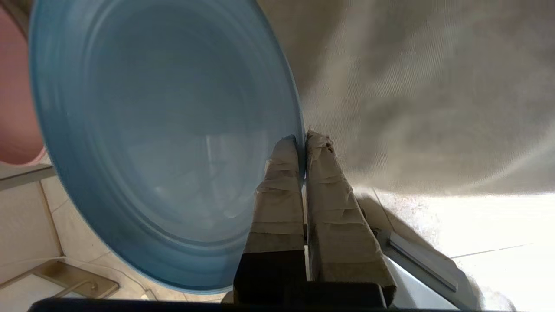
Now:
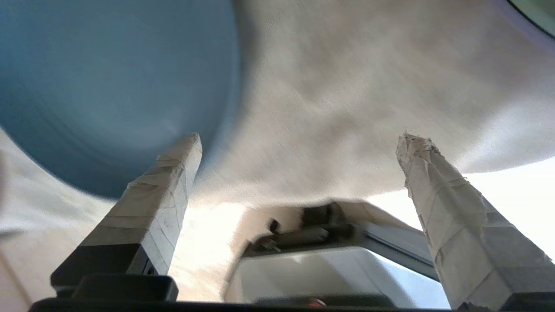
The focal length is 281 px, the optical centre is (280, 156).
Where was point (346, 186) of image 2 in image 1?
[388, 170]
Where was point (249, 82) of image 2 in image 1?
[317, 52]
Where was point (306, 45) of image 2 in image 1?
[380, 22]
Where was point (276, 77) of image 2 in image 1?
[344, 50]
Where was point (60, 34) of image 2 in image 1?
out of view
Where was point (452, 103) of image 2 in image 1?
[519, 96]
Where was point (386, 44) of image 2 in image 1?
[462, 29]
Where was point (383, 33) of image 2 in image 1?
[461, 17]
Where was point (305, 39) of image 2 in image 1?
[381, 16]
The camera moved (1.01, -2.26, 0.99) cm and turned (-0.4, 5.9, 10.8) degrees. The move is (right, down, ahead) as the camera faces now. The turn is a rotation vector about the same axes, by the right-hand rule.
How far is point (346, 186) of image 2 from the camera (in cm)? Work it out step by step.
Match in image 1: (388, 170)
Lens distortion: small
Without the rotation = (388, 170) rotated by (0.4, -5.9, -10.8) degrees = (357, 150)
Disparity in y = 150 − 186 = -36 px
Pixels from centre = 150 − 156 = -6 px
Depth = (focal length × move down − pixels from centre × move ahead) ÷ disparity = (281 × (-2.26) − (-6) × 0.99) ÷ (-36) = (-635.06 − (-5.94)) ÷ (-36) = -629.12 ÷ (-36) = 17.5 cm
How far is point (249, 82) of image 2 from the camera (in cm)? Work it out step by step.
Match in image 1: (317, 52)
Lens distortion: small
Without the rotation = (317, 52) rotated by (0.4, -5.9, -10.8) degrees = (268, 48)
Disparity in y = 48 − 82 = -34 px
Pixels from centre = 48 − 156 = -108 px
Depth = (focal length × move down − pixels from centre × move ahead) ÷ disparity = (281 × (-2.26) − (-108) × 0.99) ÷ (-34) = (-635.06 − (-106.92)) ÷ (-34) = -528.14 ÷ (-34) = 15.5 cm
